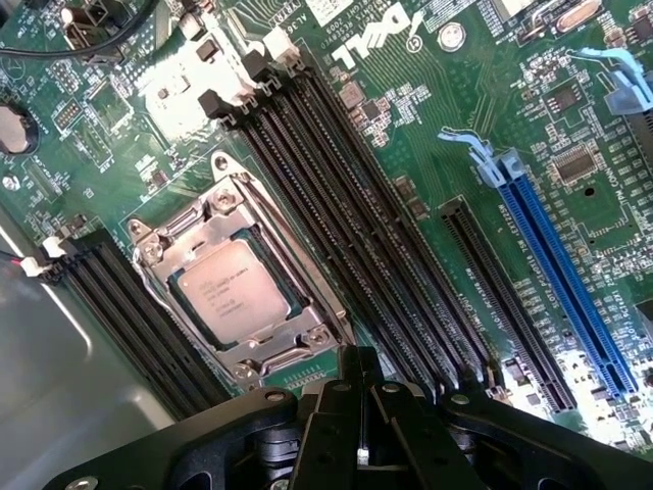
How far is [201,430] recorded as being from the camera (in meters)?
0.089

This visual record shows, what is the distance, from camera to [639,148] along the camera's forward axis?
0.123 m

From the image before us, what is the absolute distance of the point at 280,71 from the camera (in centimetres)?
13.4

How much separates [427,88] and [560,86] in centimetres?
4.0

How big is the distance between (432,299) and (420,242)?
25mm

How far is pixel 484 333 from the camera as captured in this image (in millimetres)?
158

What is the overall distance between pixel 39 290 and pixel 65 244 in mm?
49

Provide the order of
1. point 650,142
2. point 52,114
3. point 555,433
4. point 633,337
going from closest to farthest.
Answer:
point 555,433, point 650,142, point 633,337, point 52,114

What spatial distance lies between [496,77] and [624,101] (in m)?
0.036

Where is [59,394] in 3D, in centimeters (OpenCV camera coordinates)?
(-12.6, 6.8, 18.8)

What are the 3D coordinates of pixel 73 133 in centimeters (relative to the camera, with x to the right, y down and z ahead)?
(-11.1, -5.1, 17.5)

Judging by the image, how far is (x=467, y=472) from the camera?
0.072 metres

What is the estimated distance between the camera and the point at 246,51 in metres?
0.144

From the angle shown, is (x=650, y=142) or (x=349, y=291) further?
(x=349, y=291)

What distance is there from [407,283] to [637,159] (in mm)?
84

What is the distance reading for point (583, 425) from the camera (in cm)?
16.1

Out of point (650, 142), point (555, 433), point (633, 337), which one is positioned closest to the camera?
point (555, 433)

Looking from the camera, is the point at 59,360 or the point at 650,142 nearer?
the point at 650,142

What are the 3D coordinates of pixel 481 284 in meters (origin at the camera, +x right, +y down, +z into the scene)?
(0.055, 0.012, 0.141)

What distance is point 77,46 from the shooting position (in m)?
0.145

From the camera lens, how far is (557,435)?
0.282ft

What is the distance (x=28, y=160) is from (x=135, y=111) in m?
0.068

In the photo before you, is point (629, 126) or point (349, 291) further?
point (349, 291)
